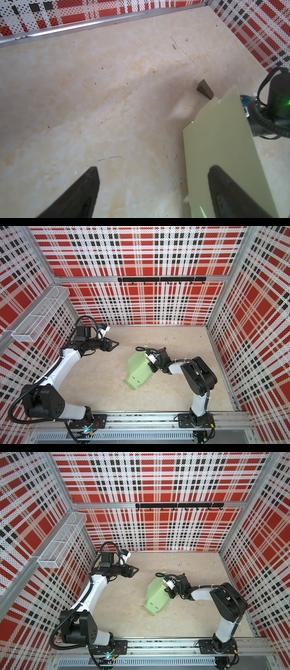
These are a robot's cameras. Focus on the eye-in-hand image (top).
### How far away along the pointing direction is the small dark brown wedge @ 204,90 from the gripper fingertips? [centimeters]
Roughly 33.7 cm.

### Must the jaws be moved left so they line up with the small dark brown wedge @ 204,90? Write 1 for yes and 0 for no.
0

